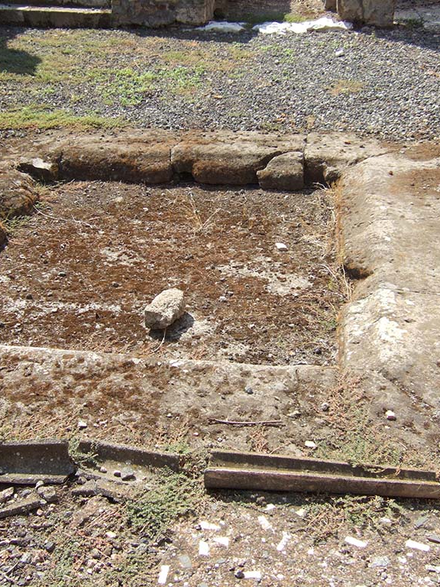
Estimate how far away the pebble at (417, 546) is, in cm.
291.0
